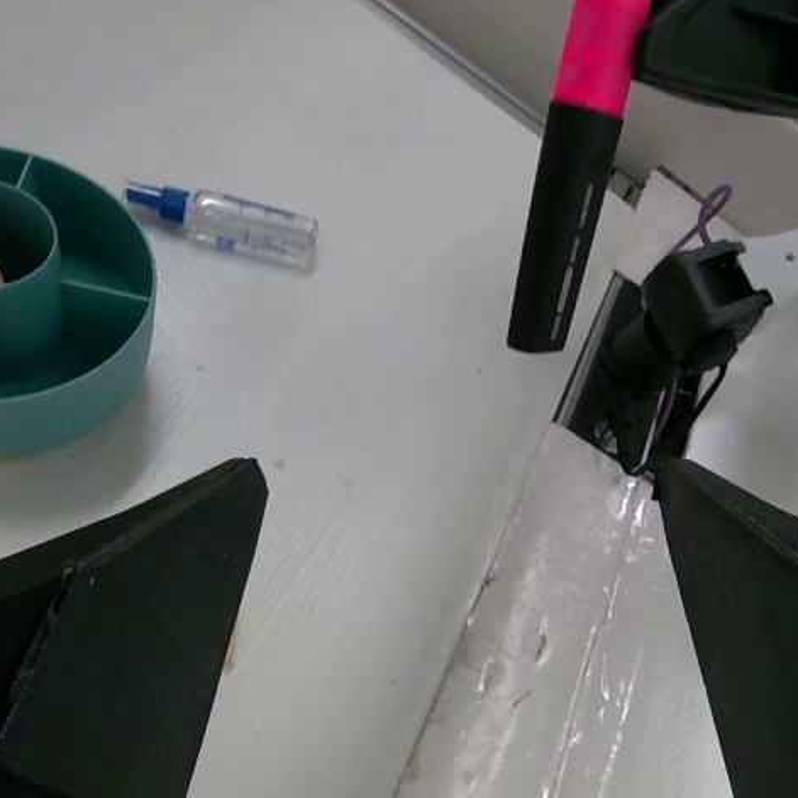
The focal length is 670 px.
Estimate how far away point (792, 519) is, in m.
0.103
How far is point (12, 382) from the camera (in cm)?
34.9
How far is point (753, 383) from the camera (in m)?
0.686
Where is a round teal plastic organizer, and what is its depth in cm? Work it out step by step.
Pixel: (46, 349)
Opposite edges: (47, 161), (47, 449)
Apparent span = 449 - 161 = 288 px
Real span ≈ 15.2 cm
Depth = focal length * real span / apparent span = 670 * 15.2 / 288 = 35.4 cm
